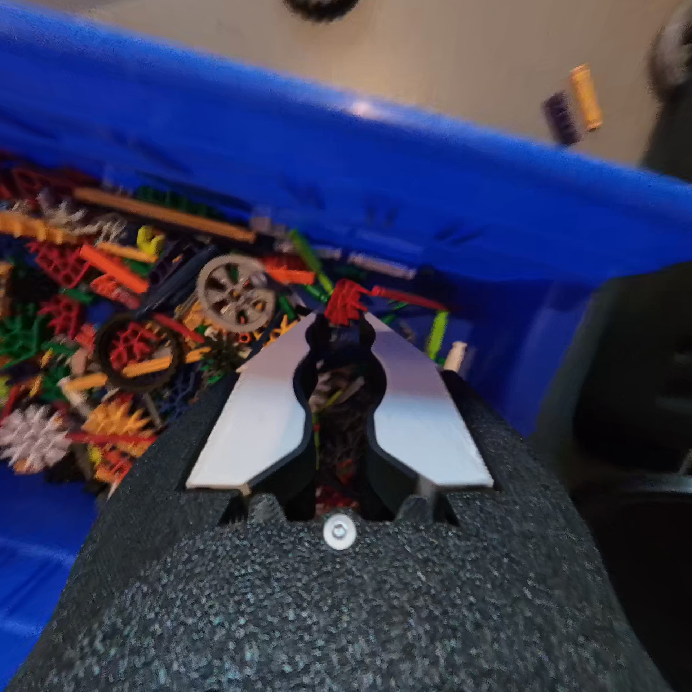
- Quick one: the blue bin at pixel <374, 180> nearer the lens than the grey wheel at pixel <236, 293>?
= Yep
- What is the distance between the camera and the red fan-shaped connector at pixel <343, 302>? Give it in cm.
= 14.5
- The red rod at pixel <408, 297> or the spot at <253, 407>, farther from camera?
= red rod at pixel <408, 297>
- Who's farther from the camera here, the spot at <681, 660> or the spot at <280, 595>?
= spot at <681, 660>
